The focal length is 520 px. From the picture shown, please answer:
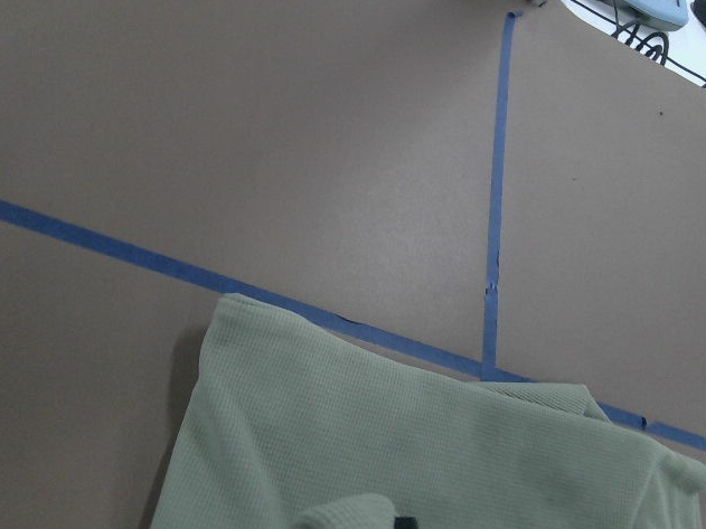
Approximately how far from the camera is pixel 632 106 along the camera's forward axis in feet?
1.67

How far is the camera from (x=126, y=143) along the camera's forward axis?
29.6 centimetres

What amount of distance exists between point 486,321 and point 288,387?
0.14 metres

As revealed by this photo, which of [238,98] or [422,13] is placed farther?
[422,13]

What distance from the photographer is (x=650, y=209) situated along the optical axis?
454 mm

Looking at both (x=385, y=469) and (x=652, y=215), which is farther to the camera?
(x=652, y=215)

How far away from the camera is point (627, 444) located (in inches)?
13.02

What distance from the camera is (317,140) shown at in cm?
34.6

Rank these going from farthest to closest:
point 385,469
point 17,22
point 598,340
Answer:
point 598,340, point 17,22, point 385,469

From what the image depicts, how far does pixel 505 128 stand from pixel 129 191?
0.956 ft

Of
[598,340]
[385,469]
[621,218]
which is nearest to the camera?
[385,469]

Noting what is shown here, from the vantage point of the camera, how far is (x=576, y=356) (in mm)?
356

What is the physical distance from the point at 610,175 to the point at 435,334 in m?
0.25

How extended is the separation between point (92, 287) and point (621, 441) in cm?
32.5

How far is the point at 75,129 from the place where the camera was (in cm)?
28.8

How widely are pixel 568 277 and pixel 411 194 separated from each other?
5.30 inches

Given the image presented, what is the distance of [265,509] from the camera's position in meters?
0.25

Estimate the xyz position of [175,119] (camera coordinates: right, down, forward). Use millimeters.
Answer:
(-107, -88, 314)

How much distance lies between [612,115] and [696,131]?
12.0cm

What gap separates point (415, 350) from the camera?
1.019 ft

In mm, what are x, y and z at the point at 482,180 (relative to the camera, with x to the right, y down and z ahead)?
(97, -63, 389)

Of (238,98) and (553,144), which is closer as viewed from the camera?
(238,98)

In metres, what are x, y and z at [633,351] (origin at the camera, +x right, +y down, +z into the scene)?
(0.203, 0.063, 0.377)
